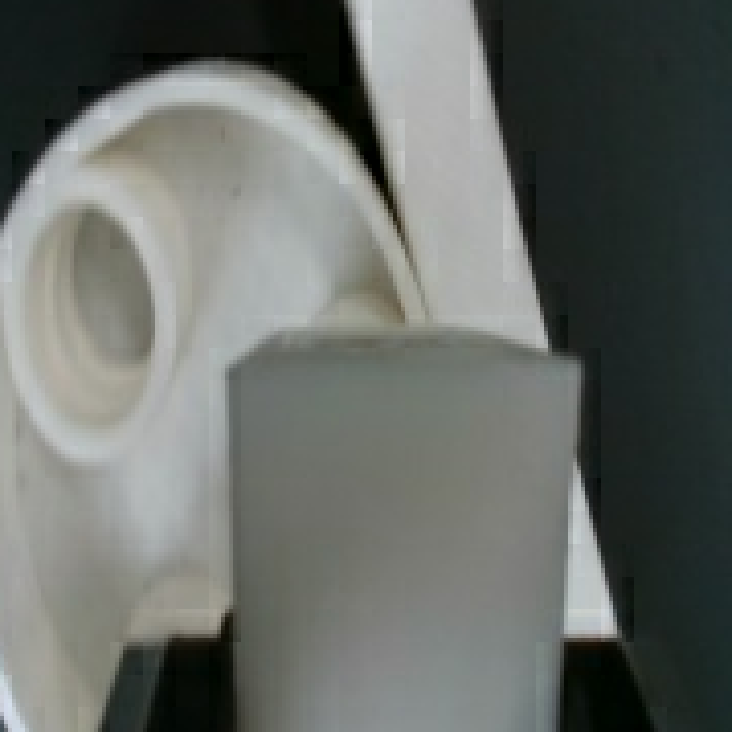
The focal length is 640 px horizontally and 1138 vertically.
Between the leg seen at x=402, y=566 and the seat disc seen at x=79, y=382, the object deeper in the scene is the seat disc.
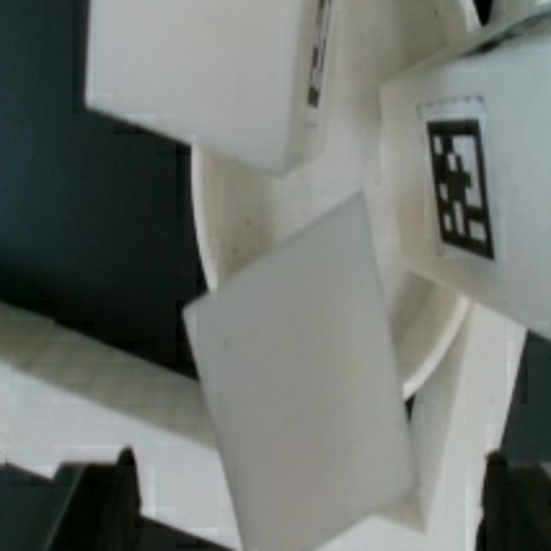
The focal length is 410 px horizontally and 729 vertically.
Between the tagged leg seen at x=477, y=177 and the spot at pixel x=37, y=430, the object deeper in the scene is the spot at pixel x=37, y=430.
